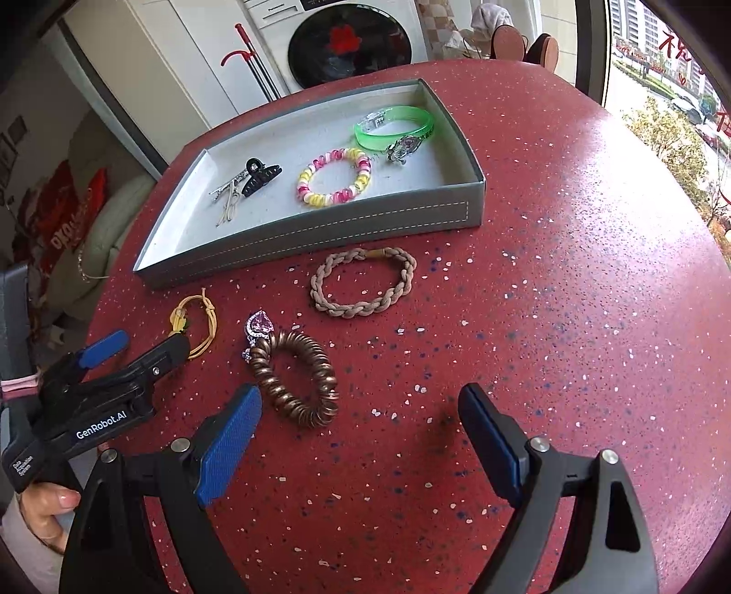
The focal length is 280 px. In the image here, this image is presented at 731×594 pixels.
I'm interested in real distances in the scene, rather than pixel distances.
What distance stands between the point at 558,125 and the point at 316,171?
0.862ft

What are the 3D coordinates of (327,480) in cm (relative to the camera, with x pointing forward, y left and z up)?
(12.0, 1.5, -8.3)

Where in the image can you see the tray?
(320,233)

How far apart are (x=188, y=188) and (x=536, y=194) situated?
0.354 m

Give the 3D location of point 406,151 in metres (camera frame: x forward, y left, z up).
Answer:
(0.197, -0.039, 0.129)

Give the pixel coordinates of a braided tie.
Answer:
(361, 283)

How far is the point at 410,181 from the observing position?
7.41 inches

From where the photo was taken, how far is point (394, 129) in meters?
0.230

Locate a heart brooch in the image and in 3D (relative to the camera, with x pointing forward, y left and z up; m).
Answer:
(258, 329), at (0.156, 0.057, -0.010)

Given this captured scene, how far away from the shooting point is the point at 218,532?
116mm

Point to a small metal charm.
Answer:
(405, 149)

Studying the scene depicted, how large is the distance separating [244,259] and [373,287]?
0.097m

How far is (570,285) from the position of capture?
127 mm

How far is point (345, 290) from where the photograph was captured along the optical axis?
166 mm

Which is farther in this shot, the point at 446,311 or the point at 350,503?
the point at 446,311

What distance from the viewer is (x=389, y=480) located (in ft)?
0.372

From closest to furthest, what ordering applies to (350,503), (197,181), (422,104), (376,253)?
(350,503)
(376,253)
(422,104)
(197,181)

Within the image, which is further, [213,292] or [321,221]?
[213,292]

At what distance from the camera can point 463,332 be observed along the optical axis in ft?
0.445

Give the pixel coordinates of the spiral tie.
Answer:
(297,379)

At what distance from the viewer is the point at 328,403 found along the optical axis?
0.404 feet

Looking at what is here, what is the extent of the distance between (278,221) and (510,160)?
188 millimetres
